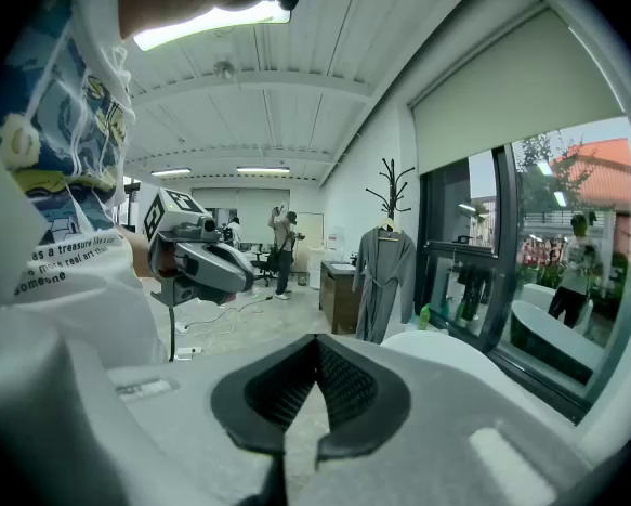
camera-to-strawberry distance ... Not in the image
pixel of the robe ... x=380, y=276
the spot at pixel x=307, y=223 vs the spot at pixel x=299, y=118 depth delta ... 281 cm
